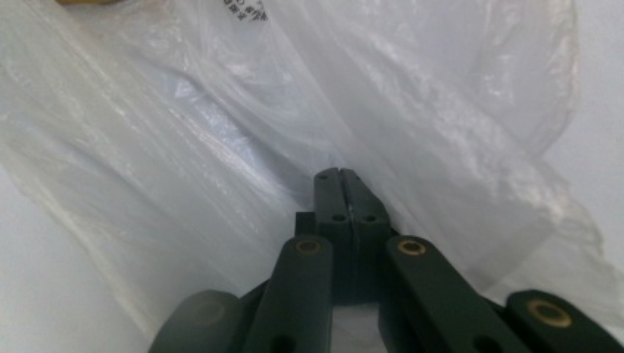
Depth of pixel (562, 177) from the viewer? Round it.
Close to 12 cm.
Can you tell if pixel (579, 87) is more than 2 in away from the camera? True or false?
true
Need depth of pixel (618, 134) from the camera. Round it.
Around 13 cm.
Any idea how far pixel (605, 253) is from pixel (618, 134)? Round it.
That's roughly 5 cm.
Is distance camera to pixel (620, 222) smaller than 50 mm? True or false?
false
